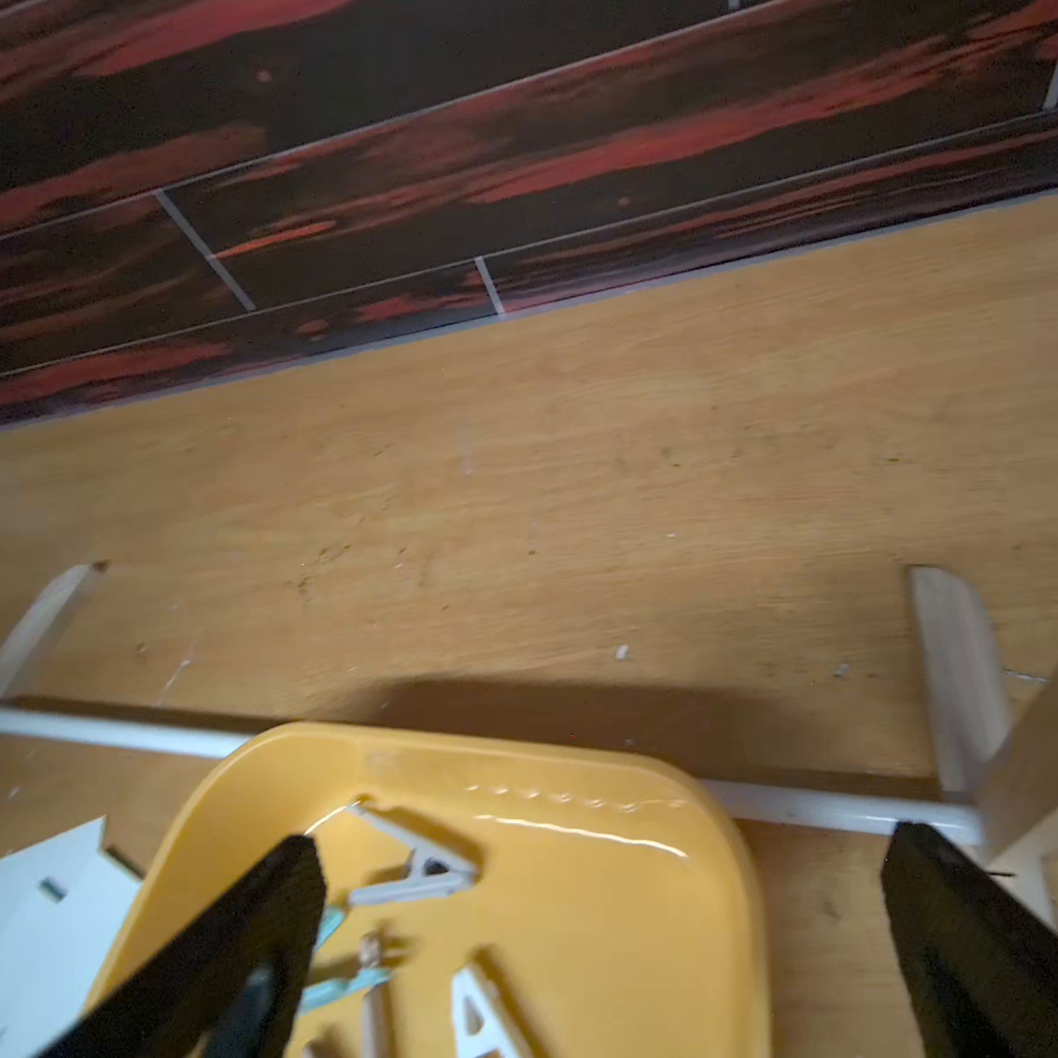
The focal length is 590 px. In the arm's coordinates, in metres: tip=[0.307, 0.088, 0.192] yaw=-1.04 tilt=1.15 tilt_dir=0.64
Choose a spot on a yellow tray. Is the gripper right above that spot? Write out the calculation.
Yellow tray: at (610, 920)
Where the gripper would land: (704, 964)
Offset right in the image ≈ -0.037 m
Offset up in the image ≈ 0.015 m
Image right, in the arm's axes = (cos(yaw), sin(yaw)) = (cos(-1.04), sin(-1.04)) = (0.506, -0.862)
Image up, in the arm's axes = (-sin(yaw), cos(yaw)) = (0.862, 0.506)
Move = offset right * image right + offset up * image up = -0.037 * (0.506, -0.862) + 0.015 * (0.862, 0.506) = (-0.006, 0.039) m
Goal = tip + move = (0.307, 0.088) + (-0.006, 0.039) = (0.301, 0.127) m
Length of the move = sqrt((-0.006)^2 + 0.039^2) = 0.039 m
Lined up (within 0.02 m)? 0.039 >= 0.02, so no
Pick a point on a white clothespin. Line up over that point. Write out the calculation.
White clothespin: at (439, 872)
Where the gripper would land: (704, 964)
Offset right in the image ≈ -0.116 m
Offset up in the image ≈ 0.033 m
Image right, in the arm's axes = (cos(yaw), sin(yaw)) = (cos(-1.04), sin(-1.04)) = (0.506, -0.862)
Image up, in the arm's axes = (-sin(yaw), cos(yaw)) = (0.862, 0.506)
Move = offset right * image right + offset up * image up = -0.116 * (0.506, -0.862) + 0.033 * (0.862, 0.506) = (-0.030, 0.117) m
Goal = tip + move = (0.307, 0.088) + (-0.030, 0.117) = (0.277, 0.205) m
Length of the move = sqrt((-0.030)^2 + 0.117^2) = 0.121 m
Lined up before moving (within 0.02 m)? 0.121 >= 0.02, so no
